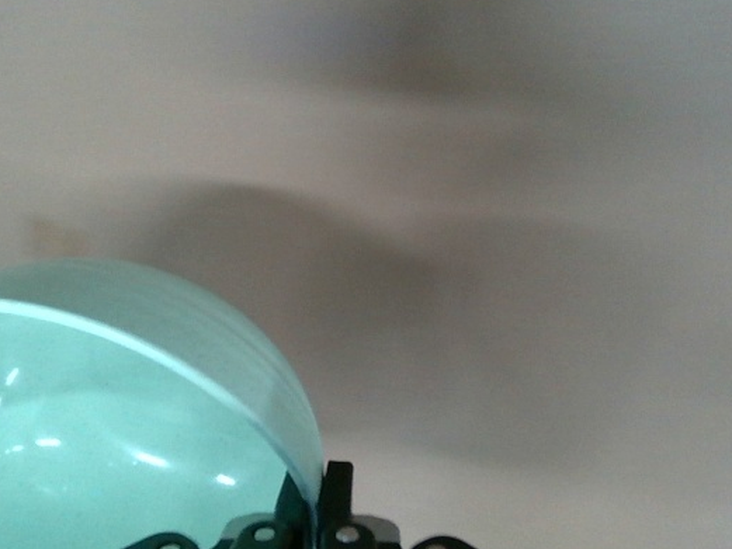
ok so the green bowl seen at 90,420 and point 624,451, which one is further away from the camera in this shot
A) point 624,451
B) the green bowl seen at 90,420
A
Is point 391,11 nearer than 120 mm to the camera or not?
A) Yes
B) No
B
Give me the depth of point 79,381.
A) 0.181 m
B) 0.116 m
A
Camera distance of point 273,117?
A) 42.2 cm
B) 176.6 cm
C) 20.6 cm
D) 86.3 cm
C
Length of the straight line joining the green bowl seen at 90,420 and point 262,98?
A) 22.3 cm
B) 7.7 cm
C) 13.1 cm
C
